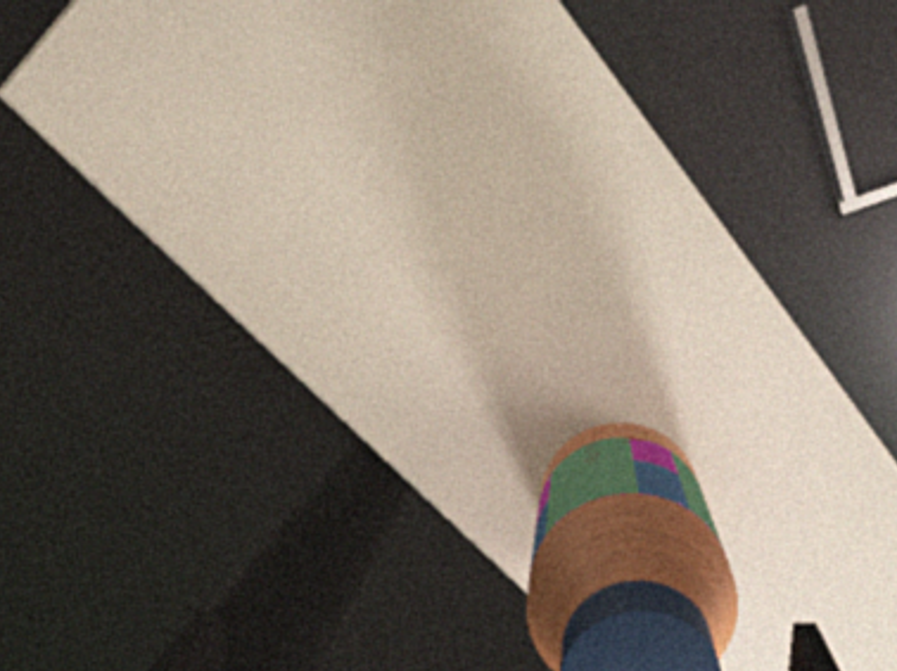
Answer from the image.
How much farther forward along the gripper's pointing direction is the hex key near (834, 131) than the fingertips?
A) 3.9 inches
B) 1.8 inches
A)
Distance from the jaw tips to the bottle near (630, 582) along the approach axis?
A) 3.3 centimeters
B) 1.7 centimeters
B)
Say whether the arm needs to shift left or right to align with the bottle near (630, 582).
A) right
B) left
A)
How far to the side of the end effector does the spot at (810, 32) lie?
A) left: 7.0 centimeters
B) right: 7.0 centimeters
B)
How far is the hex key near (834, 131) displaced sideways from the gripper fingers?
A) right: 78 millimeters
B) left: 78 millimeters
A)
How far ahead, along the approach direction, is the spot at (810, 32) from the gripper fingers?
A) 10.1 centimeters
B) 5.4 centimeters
A)
